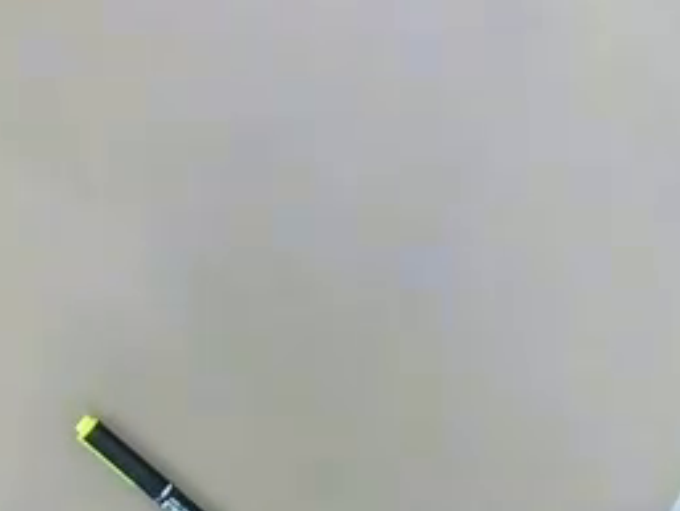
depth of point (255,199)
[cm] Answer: Approximately 40.0 cm
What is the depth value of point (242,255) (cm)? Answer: Approximately 40.2 cm
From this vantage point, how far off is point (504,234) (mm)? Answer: Approximately 409 mm
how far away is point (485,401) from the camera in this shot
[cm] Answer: Approximately 41.6 cm
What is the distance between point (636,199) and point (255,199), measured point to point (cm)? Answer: Approximately 16.8 cm
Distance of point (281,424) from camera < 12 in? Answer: No
